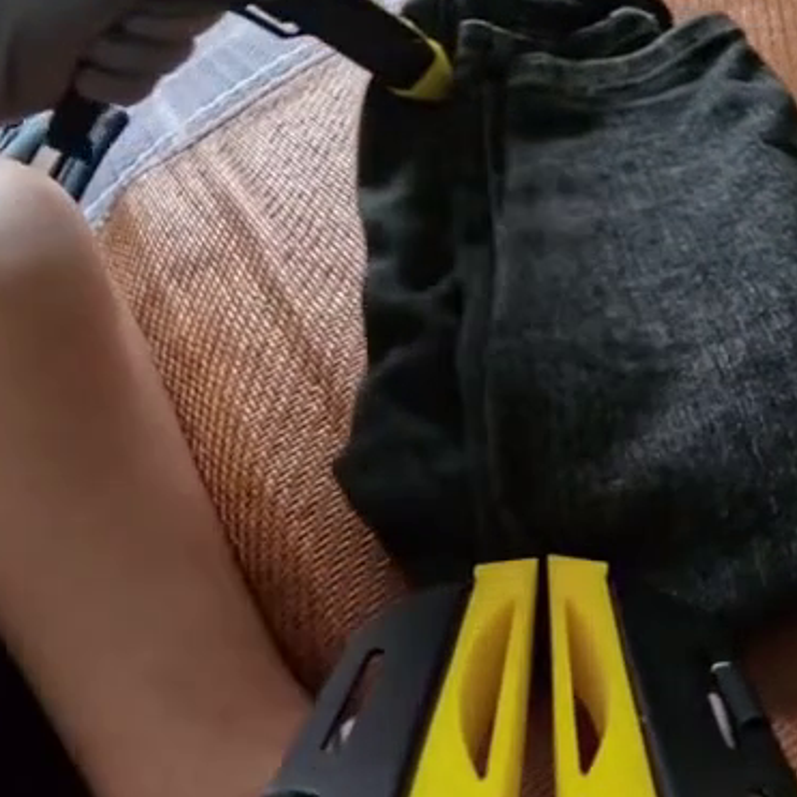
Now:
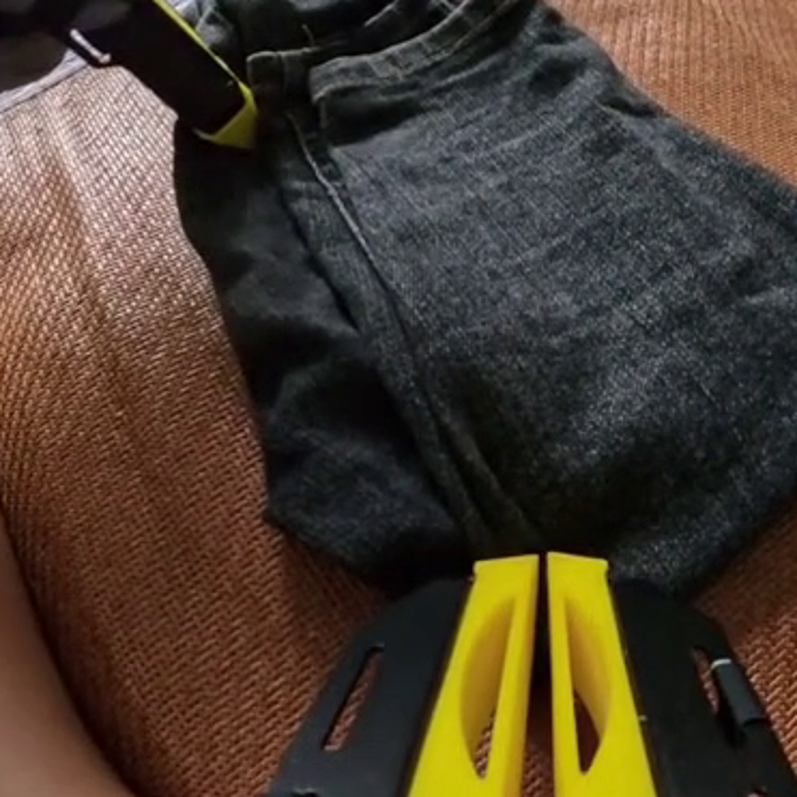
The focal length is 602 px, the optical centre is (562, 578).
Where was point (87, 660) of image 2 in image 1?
[288, 598]
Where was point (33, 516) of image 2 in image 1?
[236, 480]
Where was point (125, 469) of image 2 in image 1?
[323, 432]
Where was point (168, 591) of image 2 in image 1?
[367, 531]
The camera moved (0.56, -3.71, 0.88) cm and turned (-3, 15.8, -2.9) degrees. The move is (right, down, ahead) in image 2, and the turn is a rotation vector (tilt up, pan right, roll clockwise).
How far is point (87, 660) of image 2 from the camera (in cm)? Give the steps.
In image 1: (288, 598)
Lens distortion: too large to triangulate
Estimated depth ≈ 16.7 cm
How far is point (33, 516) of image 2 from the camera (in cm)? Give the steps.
In image 1: (236, 480)
Lens distortion: too large to triangulate
Estimated depth ≈ 17.4 cm
